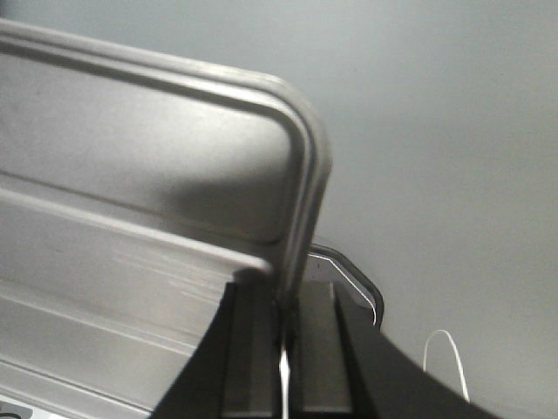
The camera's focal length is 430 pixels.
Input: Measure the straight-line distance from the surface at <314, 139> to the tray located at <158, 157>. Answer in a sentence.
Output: The distance from the surface at <314, 139> to the tray located at <158, 157> is 4.4cm.
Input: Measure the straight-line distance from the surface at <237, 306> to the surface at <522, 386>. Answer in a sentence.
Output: The distance from the surface at <237, 306> to the surface at <522, 386> is 109.0cm.
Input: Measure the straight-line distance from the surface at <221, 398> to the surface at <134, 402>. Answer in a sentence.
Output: The distance from the surface at <221, 398> to the surface at <134, 402> is 12.8cm.
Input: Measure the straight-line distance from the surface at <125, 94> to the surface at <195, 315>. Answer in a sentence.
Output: The distance from the surface at <125, 94> to the surface at <195, 315> is 7.1cm.
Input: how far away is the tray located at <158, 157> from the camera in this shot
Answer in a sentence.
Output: From where the picture was taken, the tray located at <158, 157> is about 12.0cm away.
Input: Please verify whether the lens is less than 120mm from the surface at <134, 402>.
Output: No.
